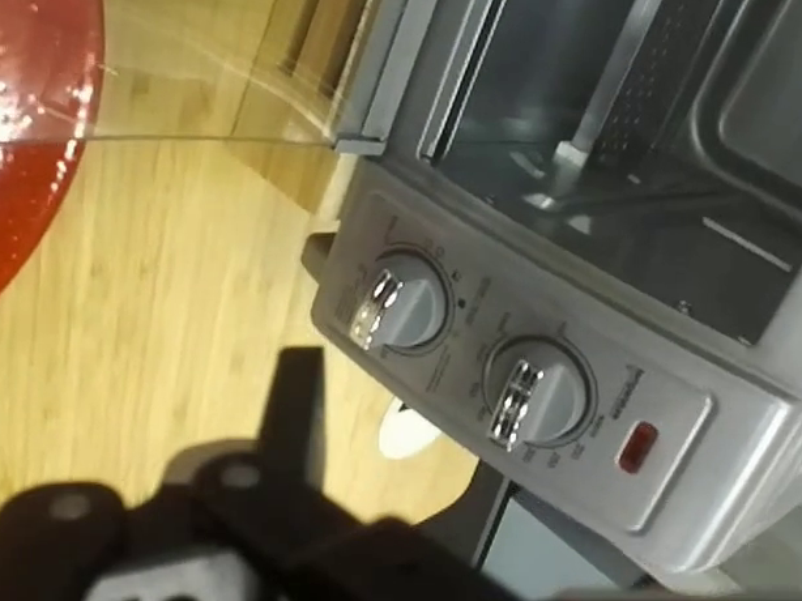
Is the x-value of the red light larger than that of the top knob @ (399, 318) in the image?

yes

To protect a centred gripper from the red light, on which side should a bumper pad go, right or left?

right

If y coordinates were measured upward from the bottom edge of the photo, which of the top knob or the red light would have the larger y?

the top knob

